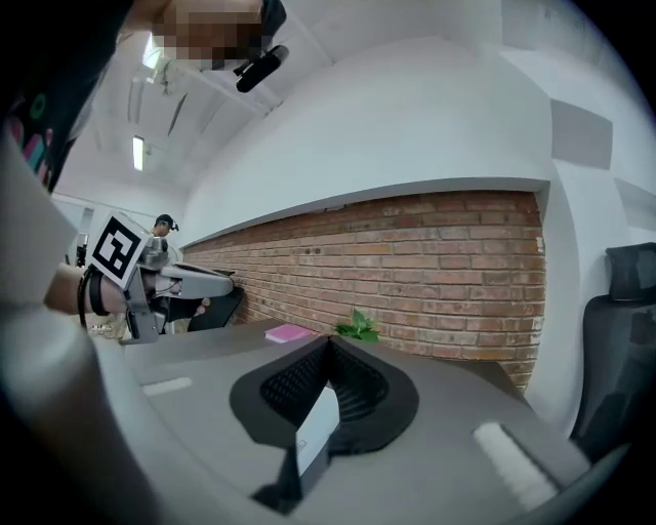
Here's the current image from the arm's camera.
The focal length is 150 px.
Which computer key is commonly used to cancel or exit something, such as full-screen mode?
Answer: The Escape key
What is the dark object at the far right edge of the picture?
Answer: It is a black office chair.
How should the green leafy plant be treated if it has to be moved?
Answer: Gently, without crushing its leaves
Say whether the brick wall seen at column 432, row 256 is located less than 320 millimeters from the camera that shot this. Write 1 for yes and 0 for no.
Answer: 0
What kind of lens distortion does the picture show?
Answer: Wide-angle fisheye distortion
